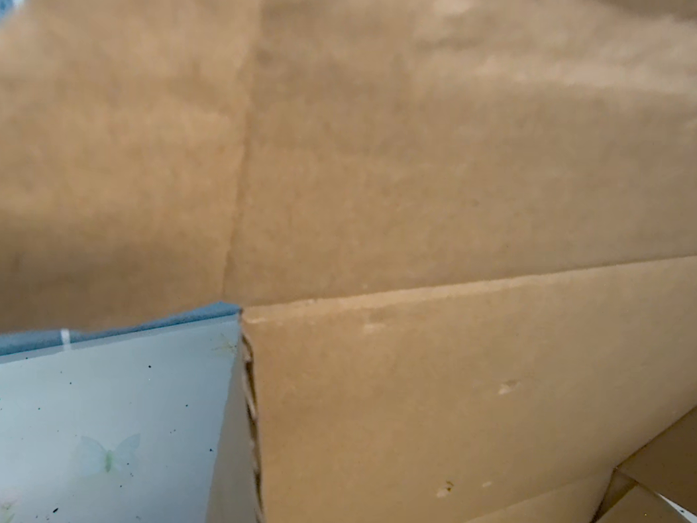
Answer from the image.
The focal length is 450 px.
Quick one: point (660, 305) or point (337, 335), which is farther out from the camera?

Point (660, 305) is the farther one.

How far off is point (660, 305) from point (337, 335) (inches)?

I'd say 4.4 inches.

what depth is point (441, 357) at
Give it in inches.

Its depth is about 4.6 inches.

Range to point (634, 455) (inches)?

It's about 11.6 inches away.

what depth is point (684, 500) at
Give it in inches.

Approximately 11.0 inches.

